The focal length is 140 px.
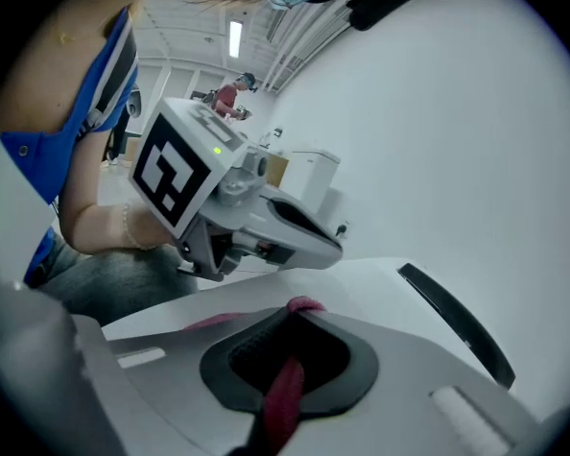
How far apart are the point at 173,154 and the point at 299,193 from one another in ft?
2.08

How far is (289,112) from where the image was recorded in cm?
193.3

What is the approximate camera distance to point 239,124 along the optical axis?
3.31m

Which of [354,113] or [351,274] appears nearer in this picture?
[351,274]

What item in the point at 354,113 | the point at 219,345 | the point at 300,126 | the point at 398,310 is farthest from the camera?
the point at 300,126

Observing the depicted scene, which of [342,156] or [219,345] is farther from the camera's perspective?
[342,156]

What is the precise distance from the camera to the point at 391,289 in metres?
0.17

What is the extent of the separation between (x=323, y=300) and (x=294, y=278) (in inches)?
1.66

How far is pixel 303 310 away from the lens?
0.313ft

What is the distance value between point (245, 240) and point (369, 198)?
0.61 meters

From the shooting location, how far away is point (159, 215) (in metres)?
0.09

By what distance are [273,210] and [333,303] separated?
118 mm

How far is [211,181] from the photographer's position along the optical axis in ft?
0.25

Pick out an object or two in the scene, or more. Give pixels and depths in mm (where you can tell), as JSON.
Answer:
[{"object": "lid", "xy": [369, 293], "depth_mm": 164}, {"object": "cloth", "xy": [285, 399]}]

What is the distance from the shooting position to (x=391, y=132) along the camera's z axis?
491mm

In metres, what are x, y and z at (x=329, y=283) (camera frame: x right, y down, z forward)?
(0.056, 0.070, 0.170)

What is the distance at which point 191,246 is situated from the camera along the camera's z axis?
0.10m

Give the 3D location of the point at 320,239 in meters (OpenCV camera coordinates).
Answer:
(0.033, 0.011, 0.135)
